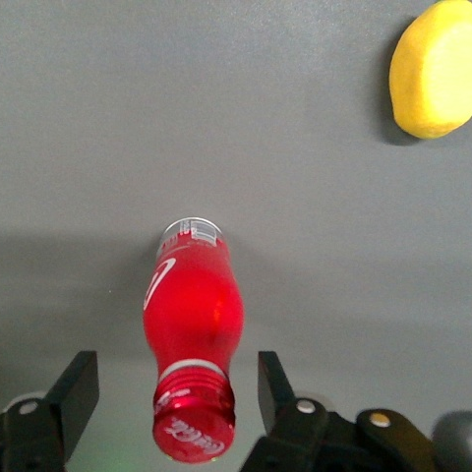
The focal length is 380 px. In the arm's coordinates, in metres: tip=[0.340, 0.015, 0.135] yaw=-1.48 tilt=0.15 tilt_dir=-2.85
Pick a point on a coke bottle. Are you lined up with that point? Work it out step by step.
Coke bottle: at (192, 339)
Where the gripper would land: (172, 366)
Error right in the picture ≈ 0.008 m
Error up in the picture ≈ 0.014 m
Picture right, in the arm's axes = (cos(yaw), sin(yaw)) = (cos(-1.48), sin(-1.48)) = (0.091, -0.996)
Picture up, in the arm's axes = (-sin(yaw), cos(yaw)) = (0.996, 0.091)
Move = error right * picture right + error up * picture up = 0.008 * (0.091, -0.996) + 0.014 * (0.996, 0.091) = (0.015, -0.007) m
New position = tip + move = (0.340, 0.015) + (0.015, -0.007) = (0.355, 0.008) m
Length of the move = sqrt(0.015^2 + (-0.007)^2) = 0.017 m
Lined up (within 0.02 m)? 0.017 < 0.02, so yes
